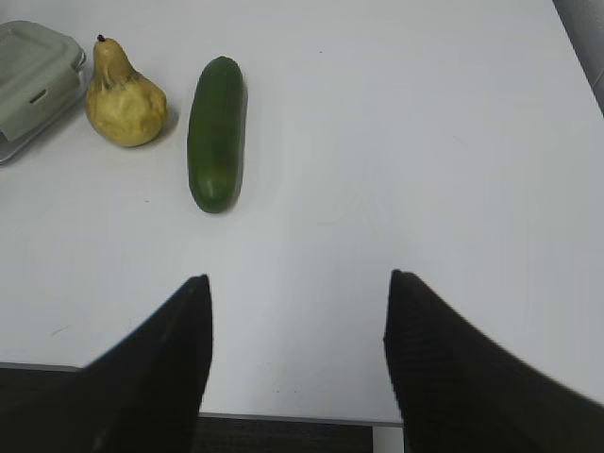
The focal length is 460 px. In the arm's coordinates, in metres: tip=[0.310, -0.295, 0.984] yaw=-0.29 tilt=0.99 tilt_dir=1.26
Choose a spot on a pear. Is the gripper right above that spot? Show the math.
Pear: at (123, 100)
Spot straight below the gripper: (287, 422)
Gap right in the picture ≈ -0.136 m
Gap up in the picture ≈ 0.242 m
Picture right, in the arm's axes = (cos(yaw), sin(yaw)) = (cos(-0.29), sin(-0.29)) = (0.958, -0.286)
Picture up, in the arm's axes = (-sin(yaw), cos(yaw)) = (0.286, 0.958)
Move = gap right · picture right + gap up · picture up = -0.136 · (0.958, -0.286) + 0.242 · (0.286, 0.958) = (-0.061, 0.271) m
Target = tip + move = (0.310, -0.295) + (-0.061, 0.271) = (0.249, -0.024) m
Length of the move = √((-0.061)² + 0.271²) = 0.278 m
Lined up (within 0.02 m)? 0.278 ≥ 0.02, so no
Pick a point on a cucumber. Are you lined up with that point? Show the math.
Cucumber: at (216, 133)
Spot straight below the gripper: (287, 422)
Gap right in the picture ≈ -0.059 m
Gap up in the picture ≈ 0.219 m
Picture right, in the arm's axes = (cos(yaw), sin(yaw)) = (cos(-0.29), sin(-0.29)) = (0.958, -0.286)
Picture up, in the arm's axes = (-sin(yaw), cos(yaw)) = (0.286, 0.958)
Move = gap right · picture right + gap up · picture up = -0.059 · (0.958, -0.286) + 0.219 · (0.286, 0.958) = (0.006, 0.227) m
Target = tip + move = (0.310, -0.295) + (0.006, 0.227) = (0.316, -0.068) m
Length of the move = √(0.006² + 0.227²) = 0.227 m
Lined up (within 0.02 m)? 0.227 ≥ 0.02, so no
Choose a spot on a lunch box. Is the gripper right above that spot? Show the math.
Lunch box: at (33, 80)
Spot straight below the gripper: (287, 422)
Gap right in the picture ≈ -0.216 m
Gap up in the picture ≈ 0.266 m
Picture right, in the arm's axes = (cos(yaw), sin(yaw)) = (cos(-0.29), sin(-0.29)) = (0.958, -0.286)
Picture up, in the arm's axes = (-sin(yaw), cos(yaw)) = (0.286, 0.958)
Move = gap right · picture right + gap up · picture up = -0.216 · (0.958, -0.286) + 0.266 · (0.286, 0.958) = (-0.131, 0.317) m
Target = tip + move = (0.310, -0.295) + (-0.131, 0.317) = (0.179, 0.022) m
Length of the move = √((-0.131)² + 0.317²) = 0.343 m
Lined up (within 0.02 m)? 0.343 ≥ 0.02, so no
